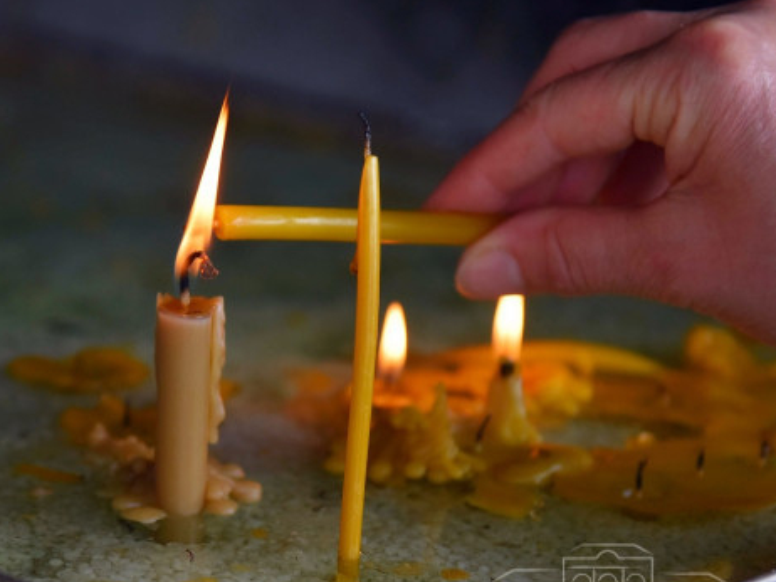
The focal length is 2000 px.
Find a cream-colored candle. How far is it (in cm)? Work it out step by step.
Pixel: (190, 367)
Edges: (177, 539), (224, 98)
Apparent size = √((224 - 177)² + (539 - 98)²) = 443 px
Real size ≈ 11.8 cm
Distance = focal length × real size / apparent size = 2000 × 11.8 / 443 = 53.3 cm
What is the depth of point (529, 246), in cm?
58.8
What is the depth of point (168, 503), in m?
0.562
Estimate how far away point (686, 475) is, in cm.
60.5
